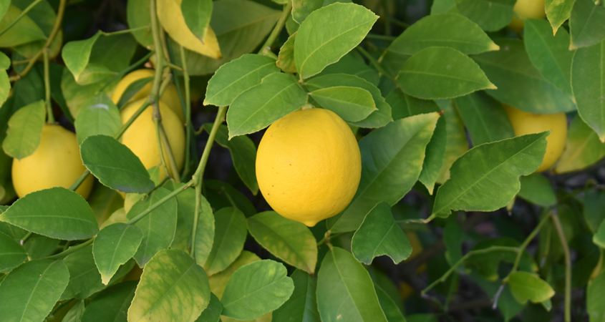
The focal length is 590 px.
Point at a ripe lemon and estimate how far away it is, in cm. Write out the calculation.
Location: (308, 165)
Edge pixels: (302, 222), (315, 108)
Apparent size = √((315 - 302)² + (222 - 108)²) = 115 px
Real size ≈ 7.2 cm
Depth = focal length × real size / apparent size = 590 × 7.2 / 115 = 36.9 cm
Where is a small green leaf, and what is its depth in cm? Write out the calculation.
Location: (490, 174)
Edge pixels: (431, 215), (548, 133)
Apparent size = √((548 - 431)² + (215 - 133)²) = 143 px
Real size ≈ 9.6 cm
Depth = focal length × real size / apparent size = 590 × 9.6 / 143 = 39.6 cm
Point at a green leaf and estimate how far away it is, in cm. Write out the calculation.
Location: (386, 167)
Edge pixels: (332, 232), (432, 112)
Apparent size = √((432 - 332)² + (232 - 112)²) = 156 px
Real size ≈ 11.1 cm
Depth = focal length × real size / apparent size = 590 × 11.1 / 156 = 42.0 cm
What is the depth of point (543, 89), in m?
0.472
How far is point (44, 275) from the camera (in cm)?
34.4
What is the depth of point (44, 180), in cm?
45.5
